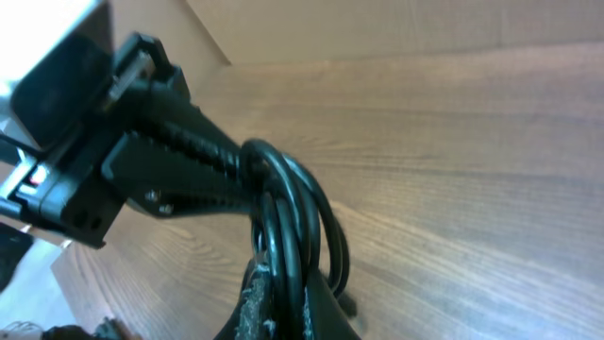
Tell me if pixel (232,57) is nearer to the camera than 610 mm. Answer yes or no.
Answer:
no
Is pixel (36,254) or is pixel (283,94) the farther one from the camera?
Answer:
pixel (36,254)
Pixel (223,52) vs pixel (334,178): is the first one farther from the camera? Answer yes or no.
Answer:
yes
